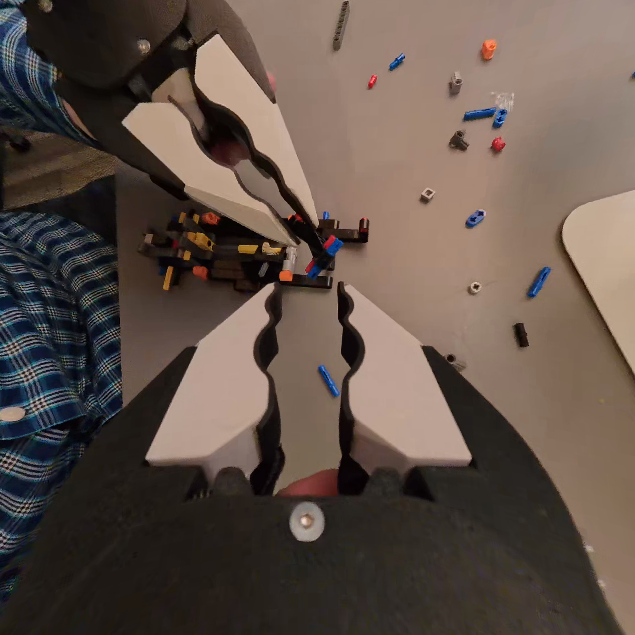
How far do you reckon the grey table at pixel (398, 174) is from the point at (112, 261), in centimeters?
27.9 centimetres.

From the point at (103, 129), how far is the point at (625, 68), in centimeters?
38.8 centimetres.

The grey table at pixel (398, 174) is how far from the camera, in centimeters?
25.4 centimetres.

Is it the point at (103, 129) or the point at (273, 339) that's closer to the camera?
The point at (273, 339).

